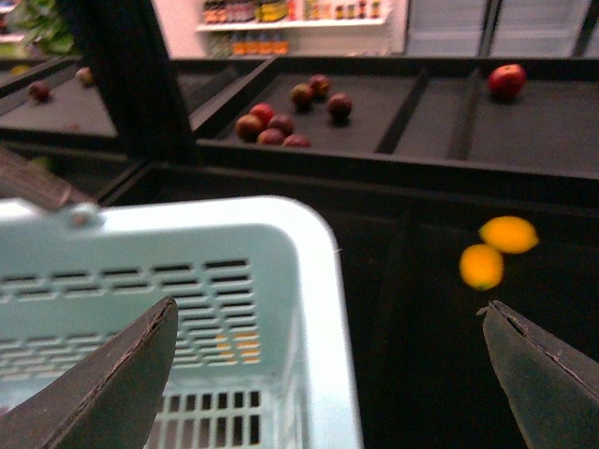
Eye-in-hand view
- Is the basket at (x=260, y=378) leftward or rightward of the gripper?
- Left.
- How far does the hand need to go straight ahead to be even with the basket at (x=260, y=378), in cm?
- 14.0 cm.
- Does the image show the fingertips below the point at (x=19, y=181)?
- Yes.
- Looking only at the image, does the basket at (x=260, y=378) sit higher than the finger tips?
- No.
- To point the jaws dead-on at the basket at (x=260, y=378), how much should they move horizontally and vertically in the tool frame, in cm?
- Left 4.3 cm; down 20.6 cm.
